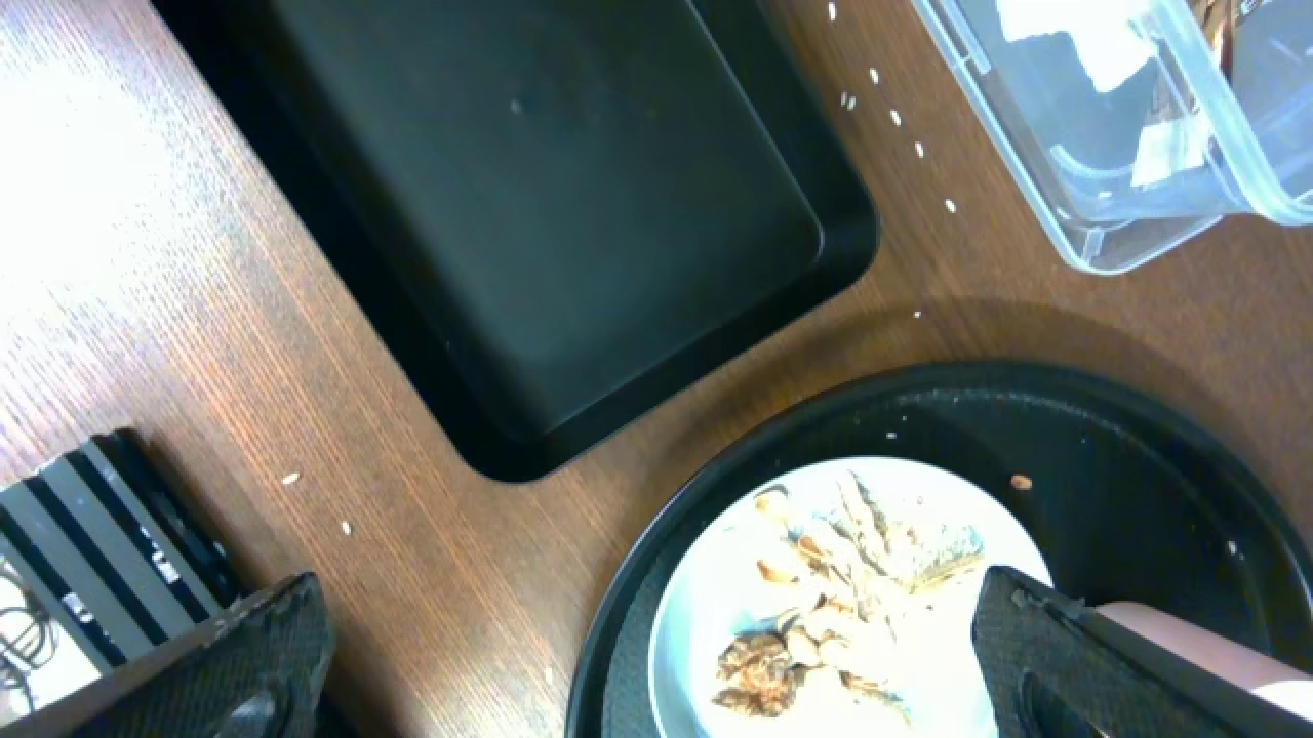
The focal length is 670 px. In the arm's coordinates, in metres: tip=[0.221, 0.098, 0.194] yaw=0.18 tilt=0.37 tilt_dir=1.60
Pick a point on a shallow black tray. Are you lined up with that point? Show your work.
Shallow black tray: pixel (1156, 523)
Where the gripper would land: (629, 412)
Gap right in the image ≈ 0.253 m
Gap up in the image ≈ -0.057 m
Image right, in the arm's axes = (cos(yaw), sin(yaw)) = (cos(0.18), sin(0.18)) = (0.984, 0.179)
Image up, in the arm's axes = (-sin(yaw), cos(yaw)) = (-0.179, 0.984)
Move = gap right × image right + gap up × image up = 0.253 × (0.984, 0.179) + (-0.057) × (-0.179, 0.984) = (0.259, -0.011) m
Goal = tip + move = (0.221, 0.098) + (0.259, -0.011) = (0.480, 0.087) m
Length of the move = √(0.259² + (-0.011)²) = 0.259 m
Lined up (within 0.02 m)? 0.259 ≥ 0.02, so no
